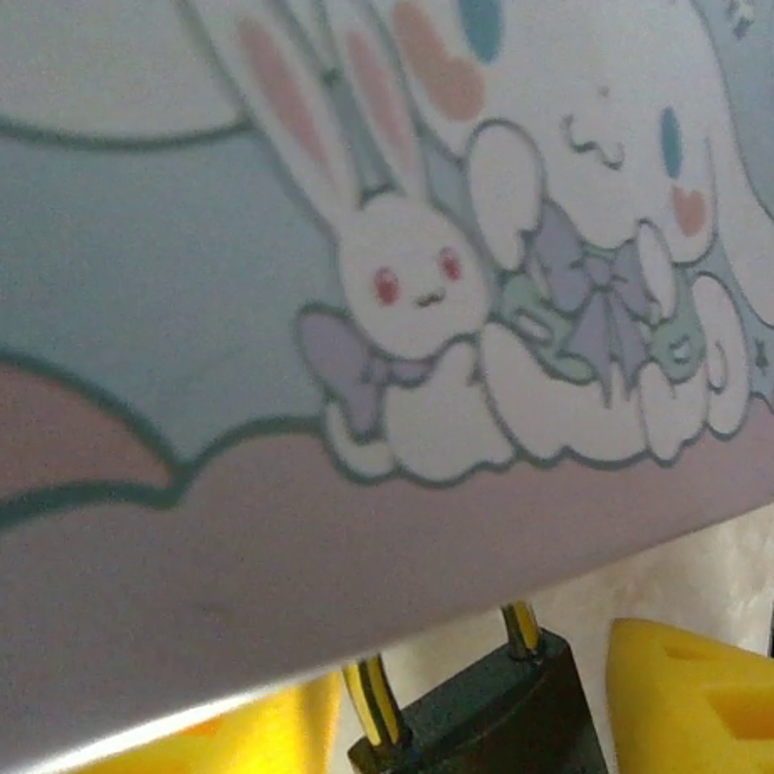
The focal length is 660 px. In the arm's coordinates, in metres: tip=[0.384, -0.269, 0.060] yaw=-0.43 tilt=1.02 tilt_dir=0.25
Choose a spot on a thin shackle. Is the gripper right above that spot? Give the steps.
Thin shackle: at (375, 695)
Where the gripper would land: (473, 649)
Error right in the picture ≈ -0.019 m
Error up in the picture ≈ -0.002 m
Picture right, in the arm's axes = (cos(yaw), sin(yaw)) = (cos(-0.43), sin(-0.43)) = (0.909, -0.417)
Picture up, in the arm's axes = (-sin(yaw), cos(yaw)) = (0.417, 0.909)
Move = error right × picture right + error up × picture up = -0.019 × (0.909, -0.417) + (-0.002) × (0.417, 0.909) = (-0.018, 0.006) m
Goal = tip + move = (0.384, -0.269) + (-0.018, 0.006) = (0.366, -0.263) m
Length of the move = √((-0.018)² + 0.006²) = 0.019 m
Lined up (within 0.02 m)? 0.019 < 0.02, so yes
